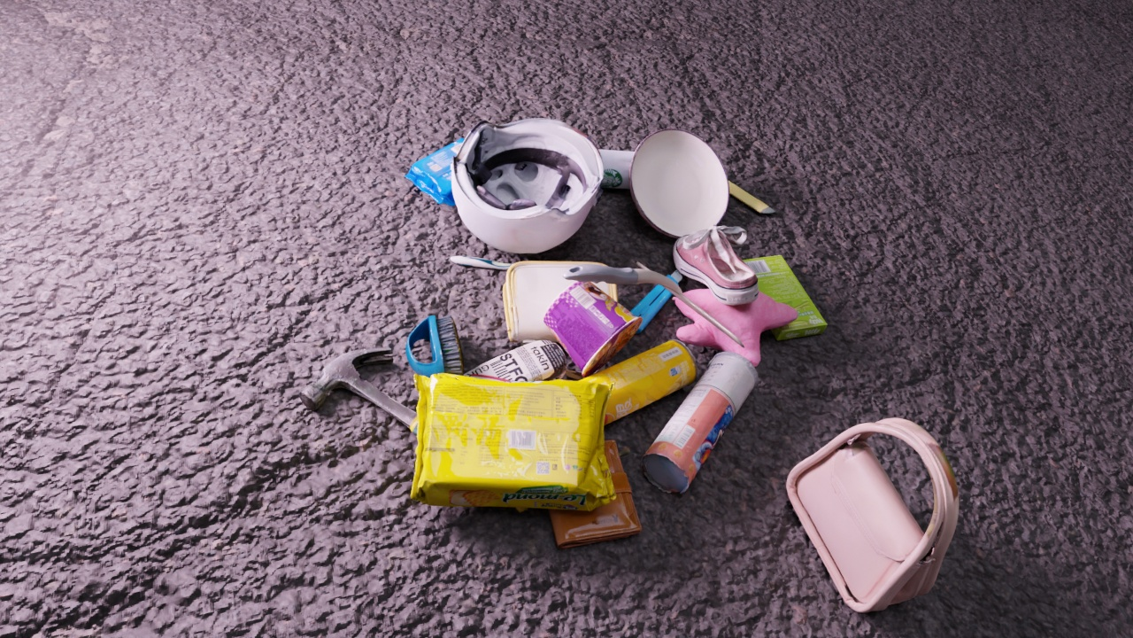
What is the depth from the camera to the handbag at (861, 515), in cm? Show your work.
Opposite edges: (842, 431), (929, 591)
Physical size parallel to the image plane ~ 21.1 cm
Size in pixels = sqrt((929 - 842)**2 + (591 - 431)**2) = 182 px
Focal length ~ 810 px
Distance = focal length * physical size / size in pixels = 810 * 21.1 / 182 = 93.9 cm
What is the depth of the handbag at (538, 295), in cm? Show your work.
Opposite edges: (501, 295), (618, 295)
Physical size parallel to the image plane ~ 16.9 cm
Size in pixels = 618 - 501 = 117 px
Distance = focal length * physical size / size in pixels = 810 * 16.9 / 117 = 117.0 cm
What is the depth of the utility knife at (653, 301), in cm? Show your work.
Opposite edges: (683, 277), (637, 330)
Physical size parallel to the image plane ~ 10.8 cm
Size in pixels = sqrt((683 - 637)**2 + (330 - 277)**2) = 70 px
Distance = focal length * physical size / size in pixels = 810 * 10.8 / 70 = 125.0 cm
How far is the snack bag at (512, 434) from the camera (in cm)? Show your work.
Opposite edges: (417, 440), (604, 444)
Physical size parallel to the image plane ~ 22.2 cm
Size in pixels = sqrt((604 - 417)**2 + (444 - 440)**2) = 187 px
Distance = focal length * physical size / size in pixels = 810 * 22.2 / 187 = 96.2 cm
